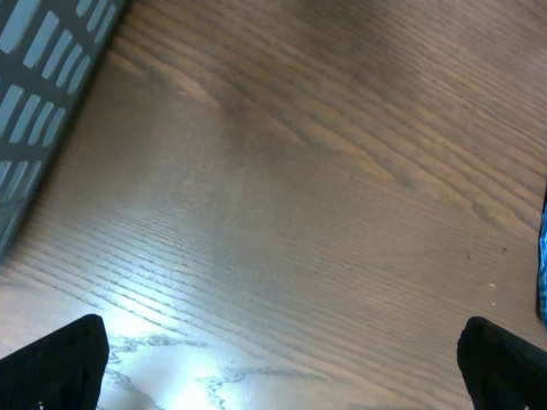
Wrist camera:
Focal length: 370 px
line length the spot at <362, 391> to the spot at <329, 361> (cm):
4
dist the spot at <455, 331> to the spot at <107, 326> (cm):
30
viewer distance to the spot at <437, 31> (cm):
32
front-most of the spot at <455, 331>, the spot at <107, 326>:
spot at <107, 326>
